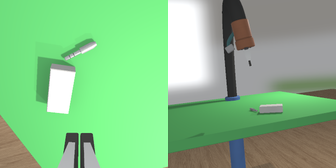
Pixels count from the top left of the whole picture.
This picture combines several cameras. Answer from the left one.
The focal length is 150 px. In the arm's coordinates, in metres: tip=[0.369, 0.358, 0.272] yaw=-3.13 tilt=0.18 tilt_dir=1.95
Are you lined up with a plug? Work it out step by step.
Plug: pixel (82, 50)
Going straight down, the gripper lands at: (73, 51)
Offset right in the picture ≈ 0.014 m
Offset up in the picture ≈ 0.006 m
Picture right, in the arm's axes = (cos(yaw), sin(yaw)) = (cos(-3.13), sin(-3.13)) = (-1.000, -0.012)
Picture up, in the arm's axes = (-sin(yaw), cos(yaw)) = (0.012, -1.000)
Move = offset right · picture right + offset up · picture up = 0.014 · (-1.000, -0.012) + 0.006 · (0.012, -1.000) = (-0.014, -0.006) m
Goal = tip + move = (0.369, 0.358) + (-0.014, -0.006) = (0.355, 0.352) m
Distance to move = √((-0.014)² + (-0.006)²) = 0.015 m
Lined up (within 0.02 m)? 0.015 < 0.02, so yes
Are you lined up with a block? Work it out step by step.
Block: pixel (60, 88)
Going straight down, the gripper lands at: (73, 51)
Offset right in the picture ≈ -0.024 m
Offset up in the picture ≈ -0.057 m
Picture right, in the arm's axes = (cos(yaw), sin(yaw)) = (cos(-3.13), sin(-3.13)) = (-1.000, -0.012)
Picture up, in the arm's axes = (-sin(yaw), cos(yaw)) = (0.012, -1.000)
Move = offset right · picture right + offset up · picture up = -0.024 · (-1.000, -0.012) + (-0.057) · (0.012, -1.000) = (0.023, 0.057) m
Goal = tip + move = (0.369, 0.358) + (0.023, 0.057) = (0.392, 0.415) m
Distance to move = √(0.023² + 0.057²) = 0.061 m
Lined up (within 0.02 m)? 0.061 ≥ 0.02, so no
